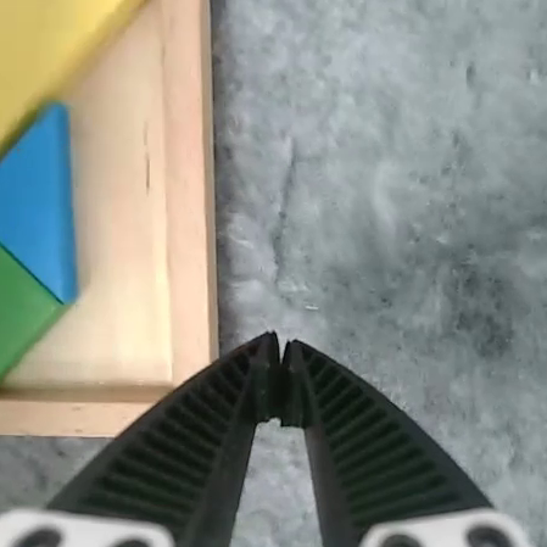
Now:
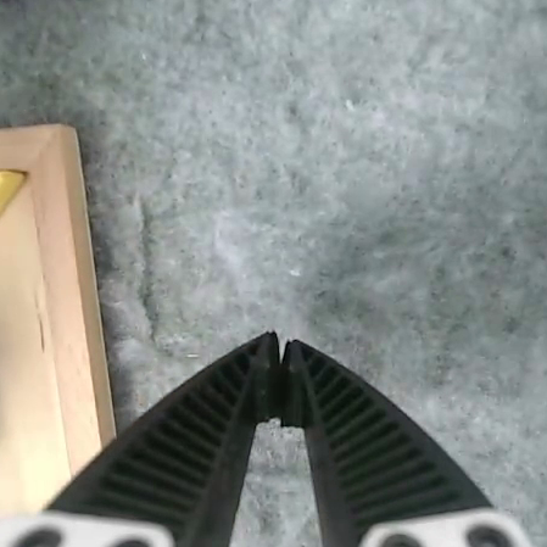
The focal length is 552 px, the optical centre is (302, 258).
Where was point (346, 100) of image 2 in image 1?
[531, 70]
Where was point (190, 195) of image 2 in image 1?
[345, 143]
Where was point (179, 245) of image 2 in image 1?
[323, 192]
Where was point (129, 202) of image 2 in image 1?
[281, 138]
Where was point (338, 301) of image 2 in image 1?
[474, 275]
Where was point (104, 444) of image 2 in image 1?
hidden
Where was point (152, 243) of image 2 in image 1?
[293, 185]
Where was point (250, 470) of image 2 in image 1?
hidden
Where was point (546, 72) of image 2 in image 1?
out of view
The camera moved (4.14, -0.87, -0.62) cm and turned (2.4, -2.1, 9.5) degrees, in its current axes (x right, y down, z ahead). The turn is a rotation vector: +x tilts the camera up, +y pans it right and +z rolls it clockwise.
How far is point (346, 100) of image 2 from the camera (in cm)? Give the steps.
Same point in image 1: (531, 70)
Lens distortion: small
Without the rotation = (531, 70) rotated by (-2.4, 2.1, -9.5) degrees = (519, 56)
Shift in x = 519 − 346 = 173 px
Pixels from centre = 519 − 302 = 217 px
Depth = (focal length × move right − pixels from centre × move ahead) / shift = (552 × 4.14 − 217 × (-0.62)) / 173 = (2285.28 − (-134.54)) / 173 = 2419.82 / 173 = 14.0 cm
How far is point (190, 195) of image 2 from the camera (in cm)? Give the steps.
Same point in image 1: (345, 143)
Lens distortion: small
Without the rotation = (345, 143) rotated by (-2.4, 2.1, -9.5) degrees = (347, 159)
Shift in x = 347 − 190 = 157 px
Pixels from centre = 347 − 302 = 45 px
Depth = (focal length × move right − pixels from centre × move ahead) / shift = (552 × 4.14 − 45 × (-0.62)) / 157 = (2285.28 − (-27.9)) / 157 = 2313.18 / 157 = 14.7 cm
